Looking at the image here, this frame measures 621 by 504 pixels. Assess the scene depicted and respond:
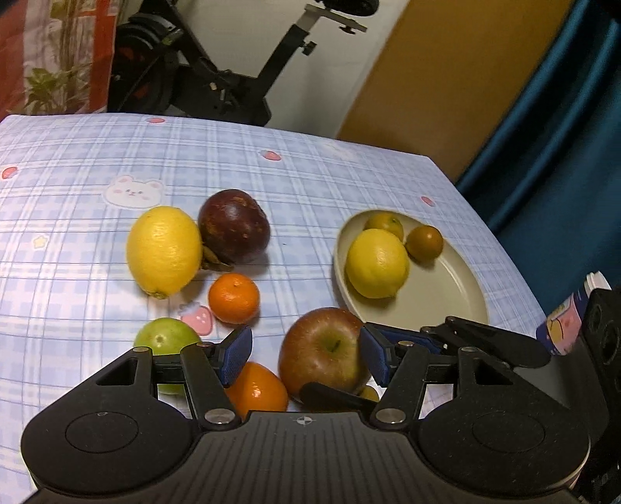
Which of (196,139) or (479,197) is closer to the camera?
(196,139)

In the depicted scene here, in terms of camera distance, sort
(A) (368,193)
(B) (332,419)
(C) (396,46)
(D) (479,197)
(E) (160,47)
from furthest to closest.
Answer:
(E) (160,47) → (D) (479,197) → (C) (396,46) → (A) (368,193) → (B) (332,419)

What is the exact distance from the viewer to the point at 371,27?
2.721 feet

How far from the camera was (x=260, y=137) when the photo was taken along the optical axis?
15.15 inches

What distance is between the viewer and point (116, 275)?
0.606 ft

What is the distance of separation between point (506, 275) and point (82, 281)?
0.548m

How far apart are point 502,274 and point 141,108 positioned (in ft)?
4.059

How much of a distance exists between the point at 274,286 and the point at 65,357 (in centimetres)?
17.3

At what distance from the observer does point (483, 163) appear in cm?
55.7

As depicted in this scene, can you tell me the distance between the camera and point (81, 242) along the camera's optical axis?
0.610 feet

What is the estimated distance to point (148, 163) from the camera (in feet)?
0.891

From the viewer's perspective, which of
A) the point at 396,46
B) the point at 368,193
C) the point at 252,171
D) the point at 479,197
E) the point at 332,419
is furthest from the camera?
the point at 479,197

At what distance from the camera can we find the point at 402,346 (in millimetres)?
104

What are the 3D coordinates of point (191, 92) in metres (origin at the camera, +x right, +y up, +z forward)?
(-0.402, 0.597, 0.865)

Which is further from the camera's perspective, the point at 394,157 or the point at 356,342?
the point at 394,157

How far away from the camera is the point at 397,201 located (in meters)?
0.399

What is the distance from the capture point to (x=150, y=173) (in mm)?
263

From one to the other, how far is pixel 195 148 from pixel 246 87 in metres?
0.700

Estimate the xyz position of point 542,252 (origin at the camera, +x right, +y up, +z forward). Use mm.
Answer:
(467, 11, 417)

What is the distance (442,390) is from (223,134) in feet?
1.305

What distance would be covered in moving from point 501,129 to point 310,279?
1.942ft

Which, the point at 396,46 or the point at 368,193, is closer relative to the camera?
the point at 368,193

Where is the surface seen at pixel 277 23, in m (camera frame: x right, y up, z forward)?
(-0.100, 0.919, 0.847)
